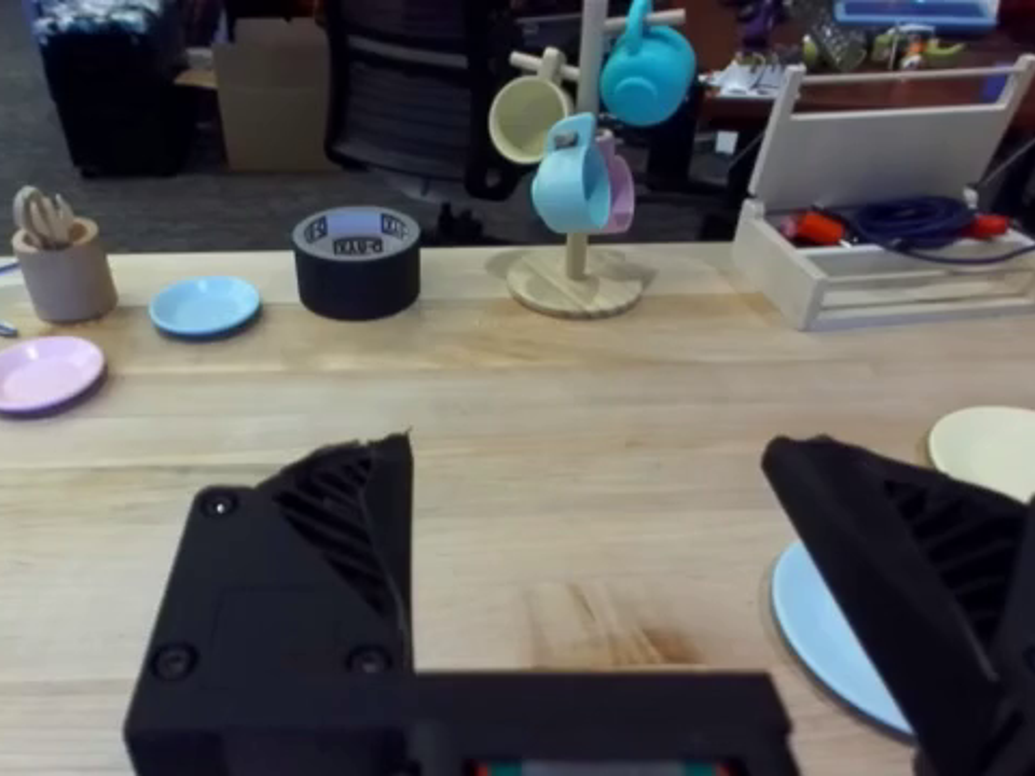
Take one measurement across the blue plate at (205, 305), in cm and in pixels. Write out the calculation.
Physical size ~ 7.9 cm
Edges: (149, 307), (259, 307)
Apparent size = 259 - 149 = 110 px
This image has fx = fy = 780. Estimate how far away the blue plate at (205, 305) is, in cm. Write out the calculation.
Depth = focal length * physical size / apparent size = 780 * 7.9 / 110 = 56.0 cm
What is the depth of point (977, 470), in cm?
42.6
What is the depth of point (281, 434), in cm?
46.8
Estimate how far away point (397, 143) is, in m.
1.667
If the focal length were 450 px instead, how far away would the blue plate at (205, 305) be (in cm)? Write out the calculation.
Depth = focal length * physical size / apparent size = 450 * 7.9 / 110 = 32.3 cm
